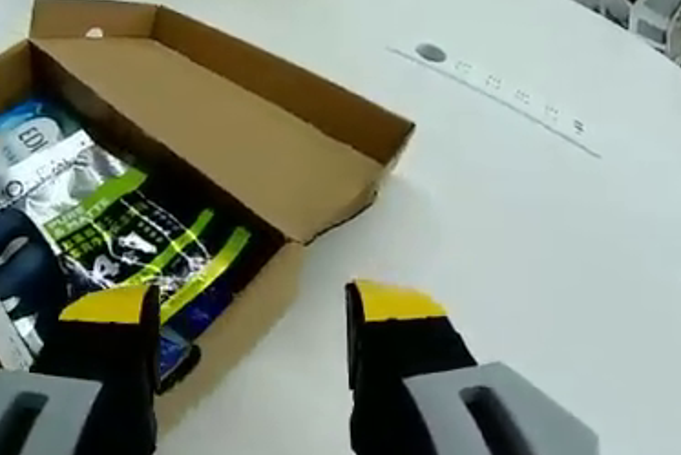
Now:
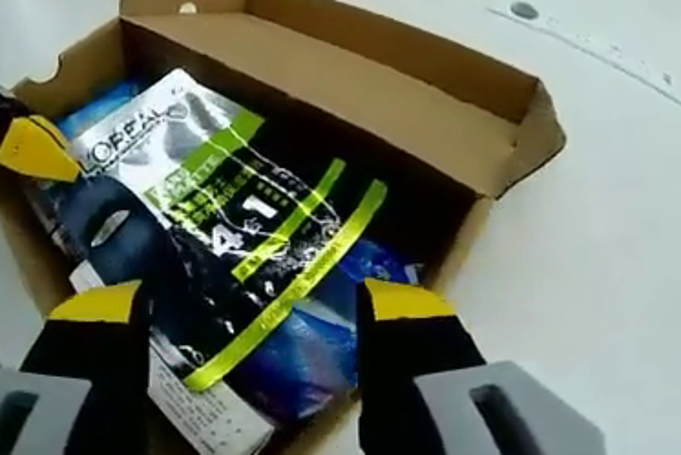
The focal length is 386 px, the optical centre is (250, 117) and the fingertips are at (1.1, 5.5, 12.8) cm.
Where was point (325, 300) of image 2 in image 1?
[174, 326]
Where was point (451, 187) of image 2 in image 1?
[269, 230]
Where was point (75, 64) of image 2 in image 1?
out of view
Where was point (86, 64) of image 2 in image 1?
out of view
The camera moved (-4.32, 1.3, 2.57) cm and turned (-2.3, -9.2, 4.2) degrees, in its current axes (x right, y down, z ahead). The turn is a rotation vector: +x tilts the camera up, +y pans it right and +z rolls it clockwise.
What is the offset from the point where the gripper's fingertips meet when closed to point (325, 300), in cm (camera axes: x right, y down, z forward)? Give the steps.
Match in image 1: (174, 326)
Lens distortion: too large to triangulate
Depth ≈ 14.4 cm
Right of the camera ≈ 3.1 cm
Down from the camera ≈ 7.6 cm
Offset = (right, down, depth) - fingertips = (3.1, 7.6, 14.4) - (1.1, 5.5, 12.8) = (2.0, 2.1, 1.6) cm
Is that point where the fingertips would close? no
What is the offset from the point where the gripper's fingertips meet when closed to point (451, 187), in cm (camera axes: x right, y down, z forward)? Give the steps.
Match in image 1: (269, 230)
Lens distortion: too large to triangulate
Depth ≈ 14.0 cm
Right of the camera ≈ 8.2 cm
Down from the camera ≈ 2.9 cm
Offset = (right, down, depth) - fingertips = (8.2, 2.9, 14.0) - (1.1, 5.5, 12.8) = (7.1, -2.6, 1.2) cm
Is that point where the fingertips would close? no
